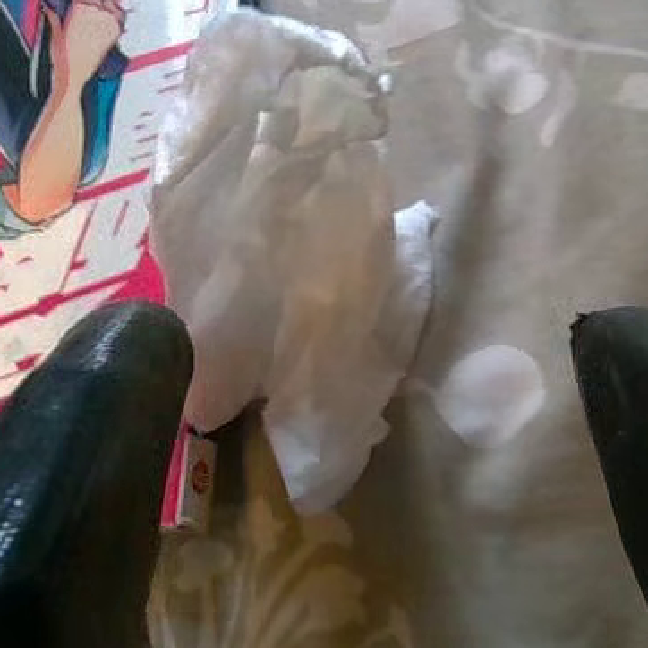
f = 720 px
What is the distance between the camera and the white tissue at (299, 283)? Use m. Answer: about 0.120 m
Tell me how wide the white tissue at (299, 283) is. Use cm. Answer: about 5.0 cm
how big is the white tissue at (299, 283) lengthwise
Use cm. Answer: about 7.4 cm
